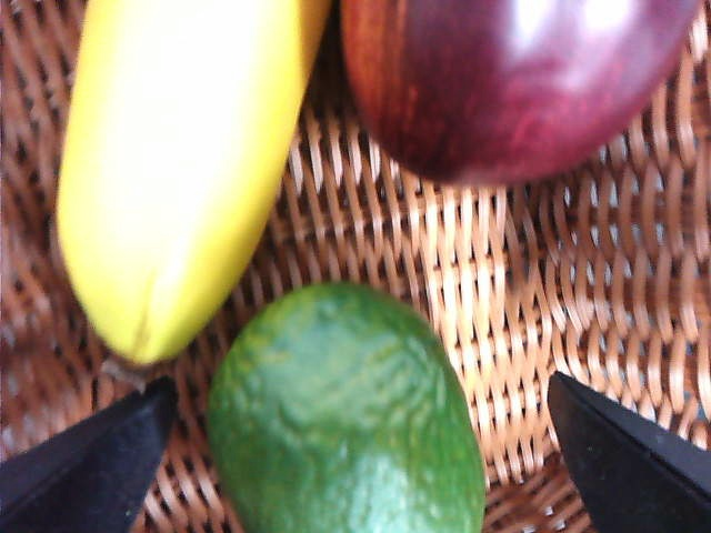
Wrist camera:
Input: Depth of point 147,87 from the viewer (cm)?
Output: About 8.9 cm.
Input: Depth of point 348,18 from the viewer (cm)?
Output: About 9.6 cm.
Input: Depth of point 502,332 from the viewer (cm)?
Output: About 15.4 cm.
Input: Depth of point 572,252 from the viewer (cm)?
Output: About 14.1 cm.
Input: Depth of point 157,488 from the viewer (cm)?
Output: About 14.6 cm.
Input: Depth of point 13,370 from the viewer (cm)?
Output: About 11.3 cm.
